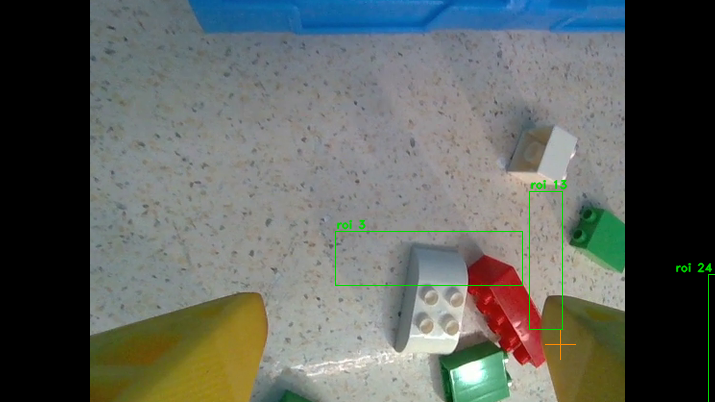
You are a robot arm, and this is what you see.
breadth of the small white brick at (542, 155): 35 mm
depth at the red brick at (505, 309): 214 mm
